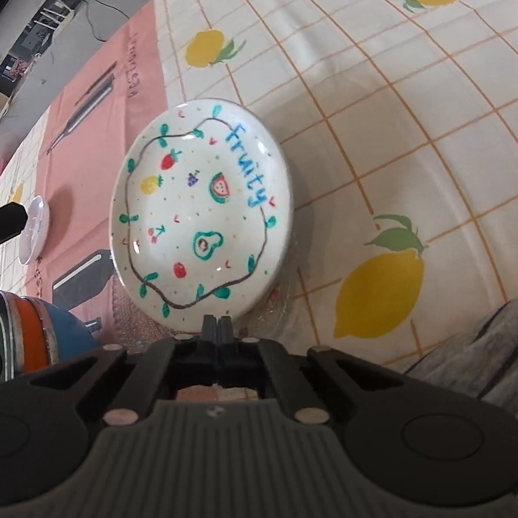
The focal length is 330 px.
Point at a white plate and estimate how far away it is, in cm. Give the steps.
Location: (201, 206)
Edge pixels: (173, 329), (229, 101)
Size in pixels = √((229 - 173)² + (329 - 101)²) = 235 px
Actual size ≈ 12.6 cm
Distance from the camera = focal length · actual size / size in pixels = 330 · 12.6 / 235 = 17.7 cm
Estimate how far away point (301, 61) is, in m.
0.205
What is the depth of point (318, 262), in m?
0.168
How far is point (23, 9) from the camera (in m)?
1.230
